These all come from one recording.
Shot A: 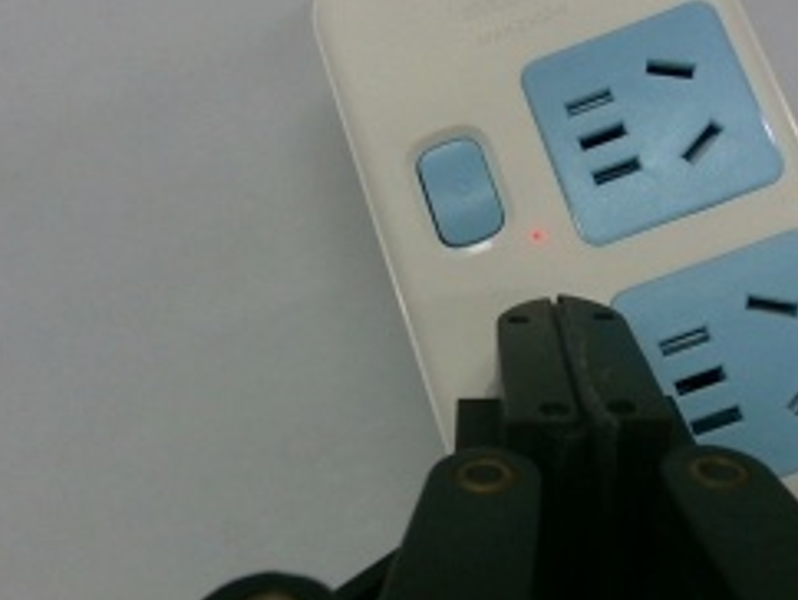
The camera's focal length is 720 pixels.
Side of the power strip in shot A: right.
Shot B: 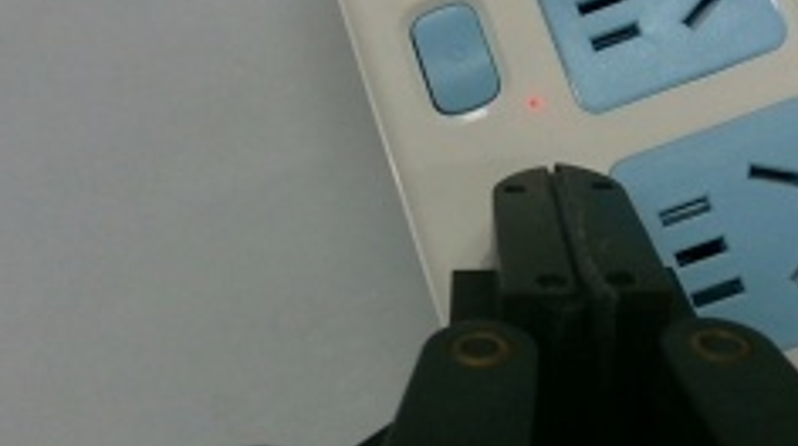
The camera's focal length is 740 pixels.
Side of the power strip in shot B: right.
